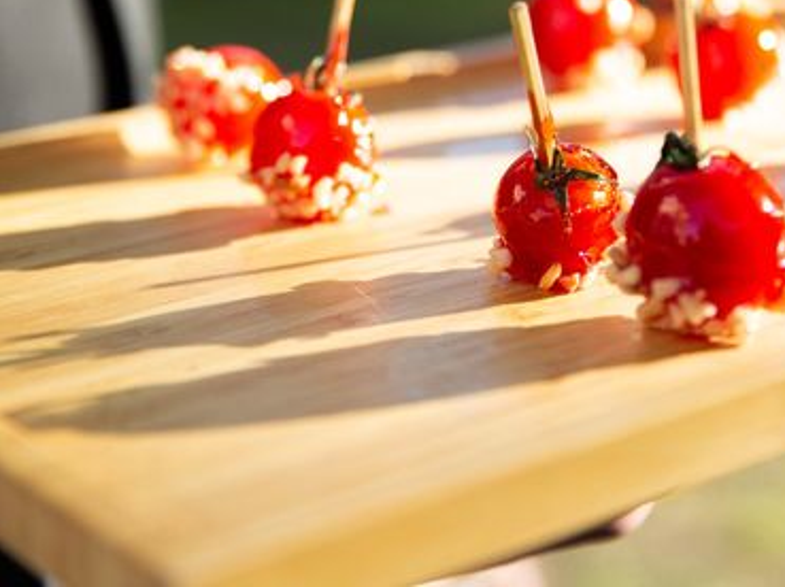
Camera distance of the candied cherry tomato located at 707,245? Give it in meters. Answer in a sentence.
The candied cherry tomato located at 707,245 has a depth from the camera of 0.447 m.
